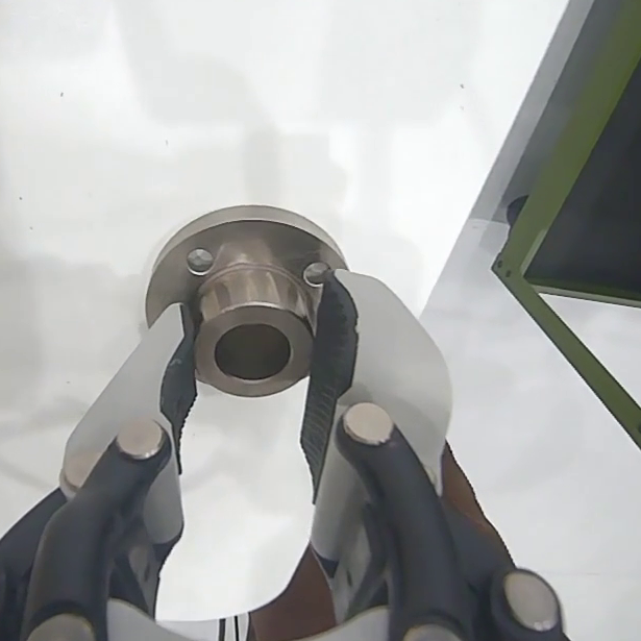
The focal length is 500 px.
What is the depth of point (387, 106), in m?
0.107
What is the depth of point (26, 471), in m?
0.176
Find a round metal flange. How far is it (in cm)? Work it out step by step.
Location: (248, 268)
Edges: (208, 383), (269, 207)
Apparent size = sqrt((269 - 208)^2 + (383 - 207)^2) = 186 px
Actual size: about 4.5 cm
Distance from the camera = focal length * actual size / apparent size = 500 * 4.5 / 186 = 12.1 cm
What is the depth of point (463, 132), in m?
0.111
